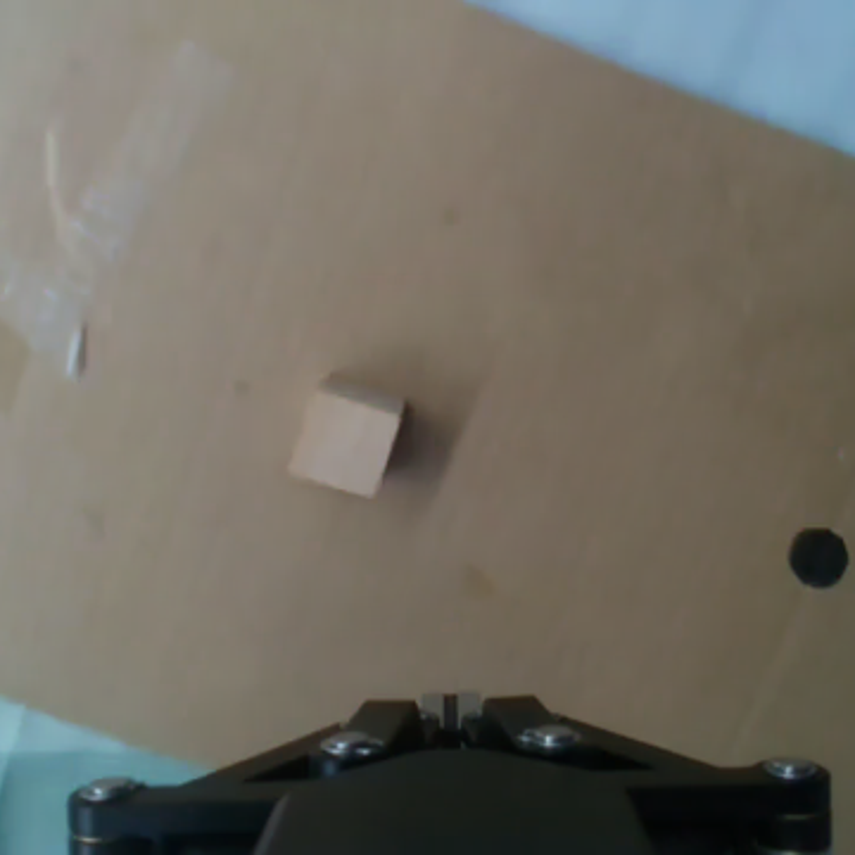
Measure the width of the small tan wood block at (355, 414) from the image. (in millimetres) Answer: 31 mm
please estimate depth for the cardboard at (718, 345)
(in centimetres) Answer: 36.7 cm
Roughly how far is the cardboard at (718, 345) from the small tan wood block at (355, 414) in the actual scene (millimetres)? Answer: 126 mm
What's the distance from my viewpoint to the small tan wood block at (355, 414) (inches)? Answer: 14.2 in
